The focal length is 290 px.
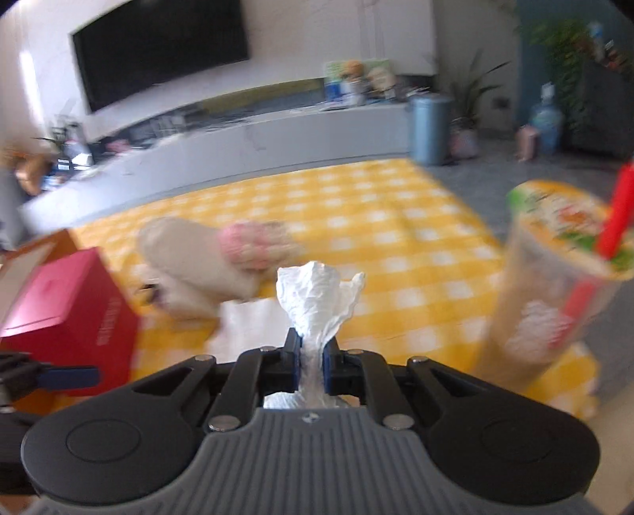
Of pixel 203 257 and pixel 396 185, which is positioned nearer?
pixel 203 257

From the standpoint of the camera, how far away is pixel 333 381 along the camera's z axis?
0.091m

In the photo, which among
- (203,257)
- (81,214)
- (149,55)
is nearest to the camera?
(203,257)

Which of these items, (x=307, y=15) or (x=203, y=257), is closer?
(x=203, y=257)

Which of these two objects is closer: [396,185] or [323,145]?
[396,185]

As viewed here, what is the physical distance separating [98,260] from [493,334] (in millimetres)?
348

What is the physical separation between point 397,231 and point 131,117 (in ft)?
6.477

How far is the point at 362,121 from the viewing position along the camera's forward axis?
1487mm

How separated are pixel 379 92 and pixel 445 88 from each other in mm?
513

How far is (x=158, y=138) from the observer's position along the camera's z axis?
1.617 metres

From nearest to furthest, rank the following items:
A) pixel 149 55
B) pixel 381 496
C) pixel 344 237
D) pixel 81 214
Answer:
pixel 381 496
pixel 344 237
pixel 149 55
pixel 81 214

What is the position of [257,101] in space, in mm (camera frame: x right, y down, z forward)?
(-333, -1017, 1590)

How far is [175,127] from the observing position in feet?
5.242

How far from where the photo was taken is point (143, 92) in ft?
4.667

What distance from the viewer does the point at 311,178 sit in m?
0.540

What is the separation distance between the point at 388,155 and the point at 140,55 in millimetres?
1624

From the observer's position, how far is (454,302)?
0.280 metres

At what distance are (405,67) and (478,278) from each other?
1.767 meters

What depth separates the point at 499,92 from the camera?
1.546 metres

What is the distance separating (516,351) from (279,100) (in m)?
1.843

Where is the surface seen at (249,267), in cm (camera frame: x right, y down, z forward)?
(-6.9, -0.1, 32.5)

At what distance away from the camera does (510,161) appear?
146.5cm

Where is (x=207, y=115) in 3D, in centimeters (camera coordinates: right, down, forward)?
(-65.7, -95.3, 160.6)
